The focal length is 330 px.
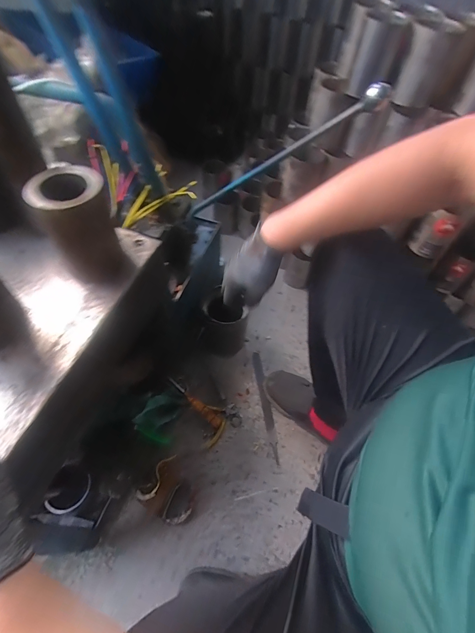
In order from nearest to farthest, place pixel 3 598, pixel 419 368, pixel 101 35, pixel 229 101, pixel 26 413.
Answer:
pixel 3 598 < pixel 26 413 < pixel 419 368 < pixel 101 35 < pixel 229 101

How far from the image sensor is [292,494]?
74.4 centimetres

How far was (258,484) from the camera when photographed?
2.482 feet

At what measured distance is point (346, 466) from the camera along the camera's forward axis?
0.391 m

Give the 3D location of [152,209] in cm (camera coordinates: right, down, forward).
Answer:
(-17.7, -22.2, 68.6)

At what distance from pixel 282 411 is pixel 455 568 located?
637mm

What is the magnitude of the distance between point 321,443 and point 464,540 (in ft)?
2.030

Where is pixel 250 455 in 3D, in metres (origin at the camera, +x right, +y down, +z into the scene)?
(0.032, 0.332, 0.790)

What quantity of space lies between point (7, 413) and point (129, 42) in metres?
1.310

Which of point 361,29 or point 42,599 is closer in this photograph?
point 42,599

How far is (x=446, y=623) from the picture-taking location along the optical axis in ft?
0.719

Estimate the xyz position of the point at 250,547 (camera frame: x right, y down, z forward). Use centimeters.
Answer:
(2.8, 48.2, 68.6)

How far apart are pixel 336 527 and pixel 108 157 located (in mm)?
720

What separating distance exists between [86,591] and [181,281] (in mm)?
633

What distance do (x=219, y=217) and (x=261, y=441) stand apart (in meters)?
0.768

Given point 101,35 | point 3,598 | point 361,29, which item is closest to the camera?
point 3,598

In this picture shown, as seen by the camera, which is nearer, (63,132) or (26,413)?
(26,413)

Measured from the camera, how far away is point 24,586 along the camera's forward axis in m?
0.214

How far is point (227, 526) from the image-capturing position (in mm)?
707

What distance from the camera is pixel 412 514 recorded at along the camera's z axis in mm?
267

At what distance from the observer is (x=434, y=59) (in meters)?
0.626

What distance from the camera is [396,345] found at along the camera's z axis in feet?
1.580
